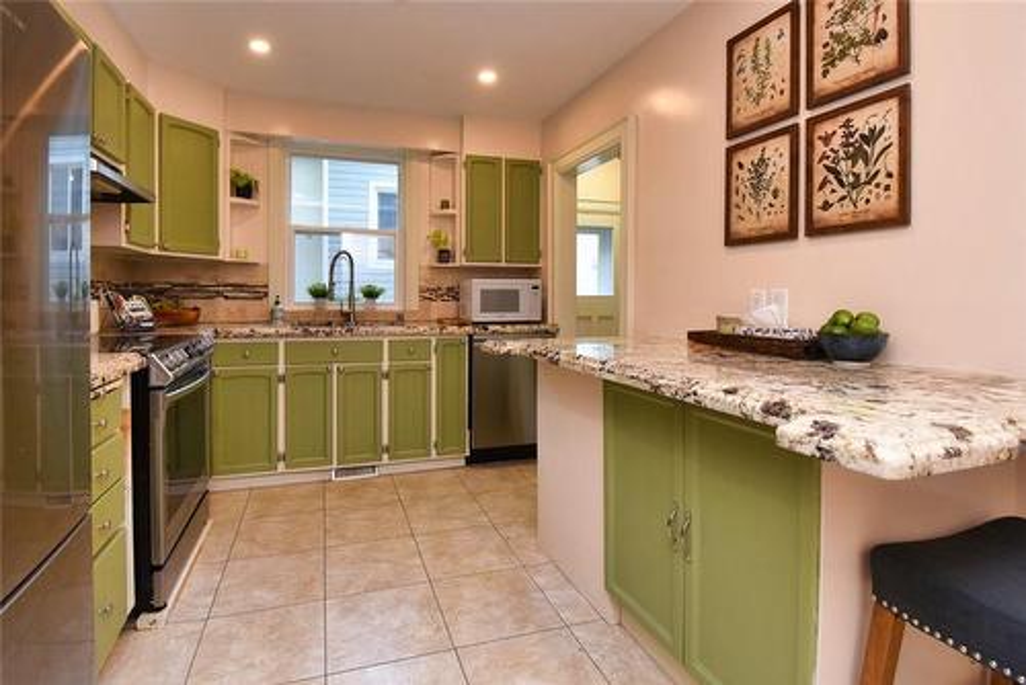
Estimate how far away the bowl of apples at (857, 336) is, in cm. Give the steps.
Edge pixels: (817, 335), (888, 335)
Physical size ≈ 20.5 cm
Apparent size = 888 - 817 = 71 px
Focal length ≈ 580 px
Depth = focal length * physical size / apparent size = 580 * 20.5 / 71 = 167.5 cm
